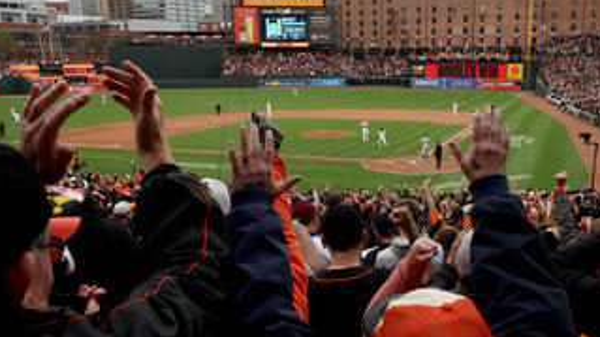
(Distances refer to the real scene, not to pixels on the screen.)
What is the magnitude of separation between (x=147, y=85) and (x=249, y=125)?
17.9 inches

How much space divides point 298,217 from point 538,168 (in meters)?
19.0

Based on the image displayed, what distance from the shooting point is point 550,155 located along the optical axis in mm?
25362

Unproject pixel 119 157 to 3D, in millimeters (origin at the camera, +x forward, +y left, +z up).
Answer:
(30263, 9099, 484)

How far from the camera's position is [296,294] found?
96.0 inches

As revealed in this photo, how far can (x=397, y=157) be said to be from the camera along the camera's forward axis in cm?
2744

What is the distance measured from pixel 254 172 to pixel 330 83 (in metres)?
69.7

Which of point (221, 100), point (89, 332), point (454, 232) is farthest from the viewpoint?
point (221, 100)

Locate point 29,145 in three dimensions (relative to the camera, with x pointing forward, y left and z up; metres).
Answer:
(2.16, 0.95, 0.07)

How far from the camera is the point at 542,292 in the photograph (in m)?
1.89

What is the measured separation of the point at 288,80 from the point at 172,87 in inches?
555

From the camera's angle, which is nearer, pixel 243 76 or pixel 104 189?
pixel 104 189

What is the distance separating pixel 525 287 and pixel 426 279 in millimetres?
809

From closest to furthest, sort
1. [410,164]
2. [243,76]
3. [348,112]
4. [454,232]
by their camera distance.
[454,232]
[410,164]
[348,112]
[243,76]

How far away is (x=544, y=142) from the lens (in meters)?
28.7

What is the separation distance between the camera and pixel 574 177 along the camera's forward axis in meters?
21.3

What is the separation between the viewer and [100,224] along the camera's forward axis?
3585 millimetres

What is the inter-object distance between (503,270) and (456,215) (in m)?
8.93

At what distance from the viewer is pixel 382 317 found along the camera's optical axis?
1.76 meters

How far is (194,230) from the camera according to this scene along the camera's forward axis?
6.79 feet

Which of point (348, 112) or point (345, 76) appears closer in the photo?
point (348, 112)

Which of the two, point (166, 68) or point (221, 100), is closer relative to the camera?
point (221, 100)

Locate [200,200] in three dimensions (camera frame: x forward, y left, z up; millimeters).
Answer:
(2142, 364, -127)
